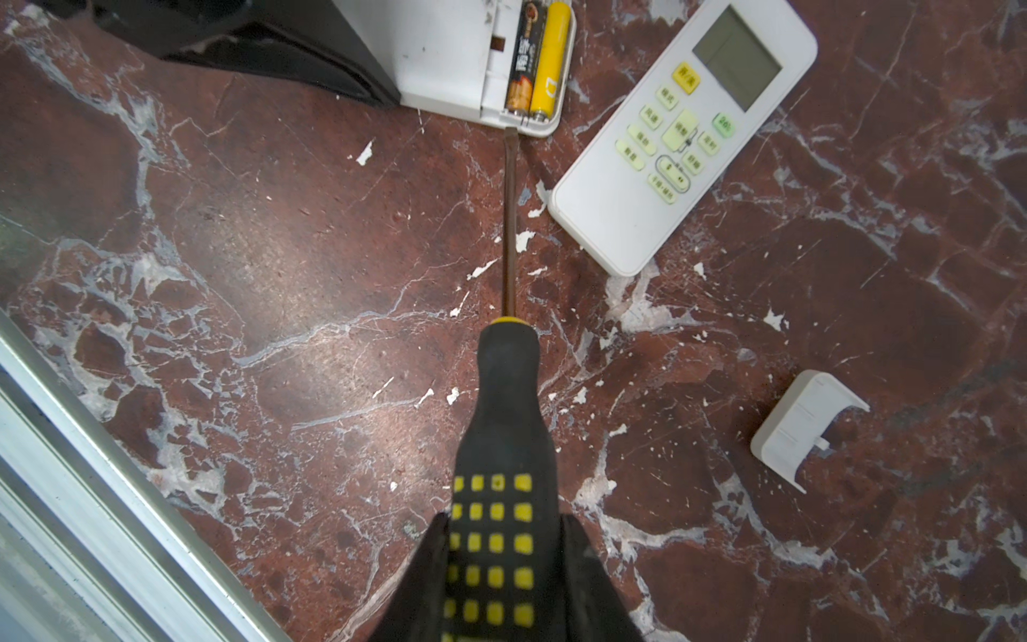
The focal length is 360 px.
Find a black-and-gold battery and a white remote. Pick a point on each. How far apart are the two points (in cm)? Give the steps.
Black-and-gold battery: at (529, 61), depth ≈ 15.8 cm
White remote: at (729, 68), depth ≈ 16.3 cm
Difference across the image ≈ 9.0 cm
Depth difference = 16.3 - 15.8 = 0.5 cm
Total distance = sqrt(difference across the image^2 + depth difference^2) = sqrt(9.0^2 + 0.5^2) = 9.0 cm
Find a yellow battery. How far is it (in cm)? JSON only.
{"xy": [558, 21], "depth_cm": 15.7}
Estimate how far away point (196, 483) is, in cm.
18.6
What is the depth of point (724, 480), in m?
0.204
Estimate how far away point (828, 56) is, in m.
0.181
